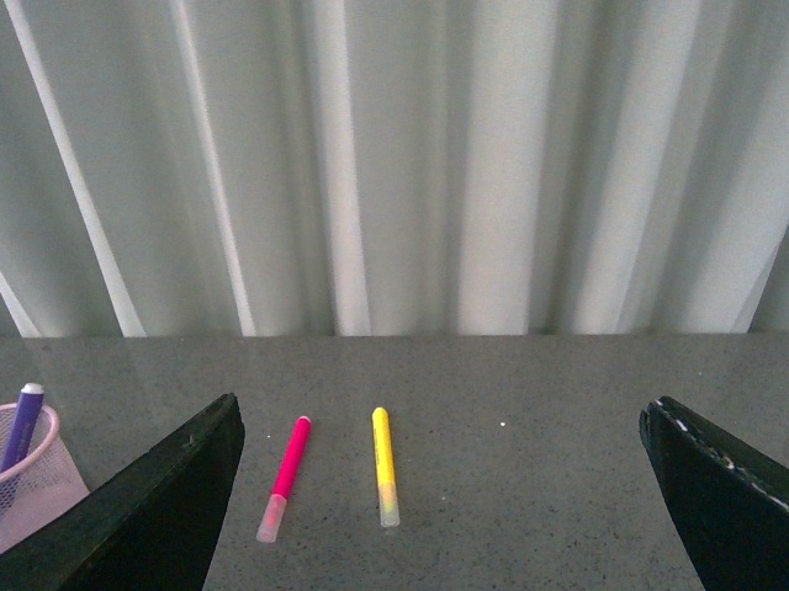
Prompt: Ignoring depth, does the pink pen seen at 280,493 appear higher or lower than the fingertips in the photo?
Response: The pink pen seen at 280,493 is lower in the photo.

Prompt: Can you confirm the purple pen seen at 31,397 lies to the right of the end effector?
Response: No

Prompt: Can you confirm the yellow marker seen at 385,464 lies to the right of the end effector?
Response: No

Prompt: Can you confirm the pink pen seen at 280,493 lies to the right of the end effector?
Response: No

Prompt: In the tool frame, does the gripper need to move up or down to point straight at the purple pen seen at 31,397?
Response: It's down.

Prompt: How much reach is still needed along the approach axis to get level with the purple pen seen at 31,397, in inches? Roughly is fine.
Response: Estimated 7 in.

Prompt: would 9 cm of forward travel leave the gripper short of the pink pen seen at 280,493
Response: Yes

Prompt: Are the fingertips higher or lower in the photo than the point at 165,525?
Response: The fingertips are higher in the photo.

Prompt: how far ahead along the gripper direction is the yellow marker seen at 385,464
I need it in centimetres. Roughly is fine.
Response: Something like 24 cm.

